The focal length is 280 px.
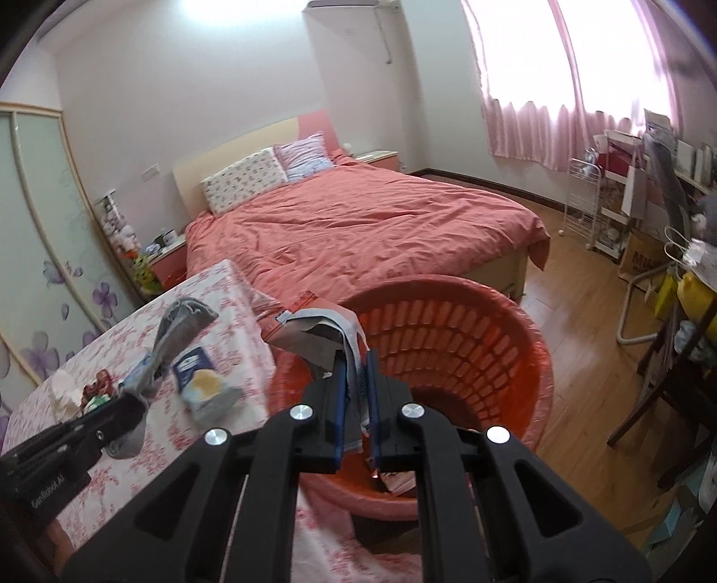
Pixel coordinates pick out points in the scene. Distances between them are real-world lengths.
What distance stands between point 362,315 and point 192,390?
229mm

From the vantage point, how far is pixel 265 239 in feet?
4.167

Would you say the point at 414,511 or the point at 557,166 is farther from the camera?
the point at 557,166

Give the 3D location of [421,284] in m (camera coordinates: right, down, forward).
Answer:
(0.081, -0.010, 0.341)

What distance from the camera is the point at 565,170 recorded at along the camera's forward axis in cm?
149.9

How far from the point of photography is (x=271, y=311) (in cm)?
73.2

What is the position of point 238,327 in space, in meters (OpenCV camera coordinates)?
(-0.160, 0.046, 0.345)

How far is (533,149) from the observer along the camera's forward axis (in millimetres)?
1698

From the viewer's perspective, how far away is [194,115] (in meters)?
1.699

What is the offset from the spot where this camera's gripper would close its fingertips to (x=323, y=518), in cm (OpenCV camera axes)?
(-2.8, 14.7, 3.8)

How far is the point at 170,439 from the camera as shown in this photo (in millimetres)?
214

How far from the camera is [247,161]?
1959 mm

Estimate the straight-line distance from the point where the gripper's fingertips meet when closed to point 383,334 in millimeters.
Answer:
264

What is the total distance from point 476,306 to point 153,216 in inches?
103.28

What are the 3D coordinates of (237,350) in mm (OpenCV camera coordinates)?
(-145, 69, 307)

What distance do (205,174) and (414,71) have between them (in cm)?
244.1

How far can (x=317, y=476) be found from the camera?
0.601ft

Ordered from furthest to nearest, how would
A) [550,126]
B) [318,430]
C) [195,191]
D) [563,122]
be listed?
[195,191] > [550,126] > [563,122] > [318,430]

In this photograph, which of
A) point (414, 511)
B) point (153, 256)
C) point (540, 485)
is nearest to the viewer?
point (540, 485)

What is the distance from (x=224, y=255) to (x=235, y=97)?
1669mm

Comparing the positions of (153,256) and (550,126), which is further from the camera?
(153,256)

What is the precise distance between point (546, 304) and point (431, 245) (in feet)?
2.599

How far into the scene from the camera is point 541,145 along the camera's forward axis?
160.4cm

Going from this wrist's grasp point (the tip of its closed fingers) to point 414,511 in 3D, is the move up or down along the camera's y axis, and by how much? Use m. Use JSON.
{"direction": "down", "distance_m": 0.117}

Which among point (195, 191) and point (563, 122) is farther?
point (195, 191)

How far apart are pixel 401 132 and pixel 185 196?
7.641ft

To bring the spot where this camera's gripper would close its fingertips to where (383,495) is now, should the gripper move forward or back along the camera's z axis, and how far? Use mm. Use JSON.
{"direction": "forward", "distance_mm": 38}
